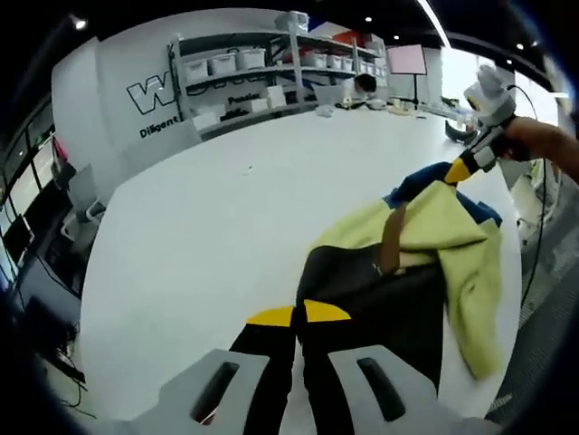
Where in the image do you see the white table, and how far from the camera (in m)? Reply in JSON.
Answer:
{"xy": [207, 236], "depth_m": 0.269}

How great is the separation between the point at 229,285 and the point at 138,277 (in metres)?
0.163

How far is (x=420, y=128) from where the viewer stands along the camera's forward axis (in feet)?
2.354

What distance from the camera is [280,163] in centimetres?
45.3

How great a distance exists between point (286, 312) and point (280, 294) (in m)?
0.091

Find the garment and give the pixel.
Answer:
(467, 272)

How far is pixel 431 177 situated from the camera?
23.9cm

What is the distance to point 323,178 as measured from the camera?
364mm

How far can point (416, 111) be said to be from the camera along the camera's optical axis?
4.171 feet

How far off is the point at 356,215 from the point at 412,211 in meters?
0.072

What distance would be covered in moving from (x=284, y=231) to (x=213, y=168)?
362mm

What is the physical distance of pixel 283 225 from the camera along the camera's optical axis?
10.58 inches

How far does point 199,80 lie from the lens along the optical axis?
4.643ft

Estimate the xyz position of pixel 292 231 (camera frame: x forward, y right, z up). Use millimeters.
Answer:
(257, -1, -19)

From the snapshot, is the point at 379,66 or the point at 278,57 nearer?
the point at 278,57

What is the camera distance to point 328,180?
356mm

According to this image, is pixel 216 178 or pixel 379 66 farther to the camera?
pixel 379 66

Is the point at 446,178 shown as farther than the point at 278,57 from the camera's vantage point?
No

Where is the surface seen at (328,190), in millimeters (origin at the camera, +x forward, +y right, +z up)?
(327, 61, 45)
